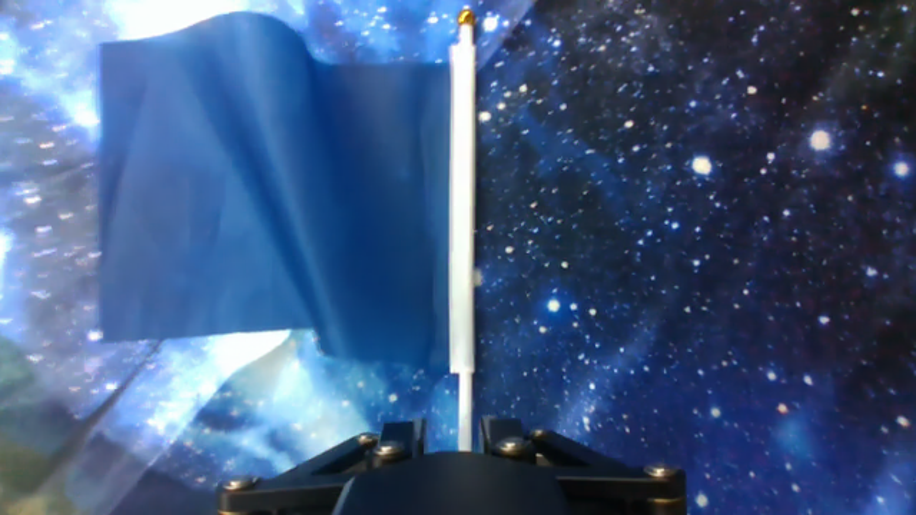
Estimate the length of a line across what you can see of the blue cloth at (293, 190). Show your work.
Physical size ≈ 15.5 cm
Edge pixels: (100, 188), (446, 192)
Size in the image = √((446 - 100)² + (192 - 188)²) = 346 px
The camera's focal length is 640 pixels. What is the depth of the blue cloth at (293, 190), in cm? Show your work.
Distance = focal length × physical size / size in the image = 640 × 15.5 / 346 = 28.7 cm
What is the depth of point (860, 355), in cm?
27.9
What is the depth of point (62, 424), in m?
0.284
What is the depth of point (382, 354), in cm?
27.2
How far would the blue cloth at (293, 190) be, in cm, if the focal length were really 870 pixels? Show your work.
Distance = focal length × physical size / size in the image = 870 × 15.5 / 346 = 39.0 cm
